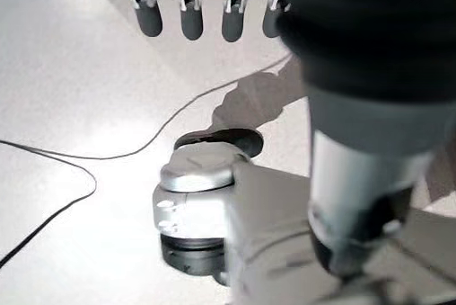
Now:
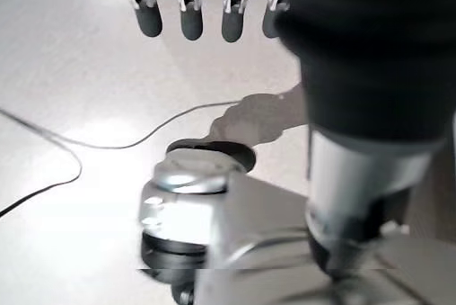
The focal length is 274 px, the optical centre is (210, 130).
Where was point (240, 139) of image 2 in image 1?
[243, 124]
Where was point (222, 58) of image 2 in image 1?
[210, 46]
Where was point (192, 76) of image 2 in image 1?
[184, 71]
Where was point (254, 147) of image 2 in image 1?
[258, 128]
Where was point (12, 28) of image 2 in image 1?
out of view
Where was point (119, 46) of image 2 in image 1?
[106, 55]
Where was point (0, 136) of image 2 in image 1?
[10, 166]
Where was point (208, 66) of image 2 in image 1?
[198, 57]
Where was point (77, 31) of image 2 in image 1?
[62, 48]
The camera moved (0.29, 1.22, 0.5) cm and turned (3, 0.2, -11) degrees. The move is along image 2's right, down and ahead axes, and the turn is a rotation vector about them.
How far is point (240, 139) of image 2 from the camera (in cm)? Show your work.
Same point in image 1: (243, 124)
Lens distortion: small
Corrected for the turn = (243, 124) rotated by (-3, -0.2, 11) degrees = (241, 145)
Shift in y = 145 - 139 = 6 px, too small to triangulate
Depth: about 60.2 cm
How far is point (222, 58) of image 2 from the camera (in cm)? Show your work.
Same point in image 1: (210, 46)
Lens distortion: small
Corrected for the turn = (210, 46) rotated by (-3, -0.2, 11) degrees = (223, 63)
Shift in y = 63 - 58 = 5 px, too small to triangulate
Depth: about 62.2 cm
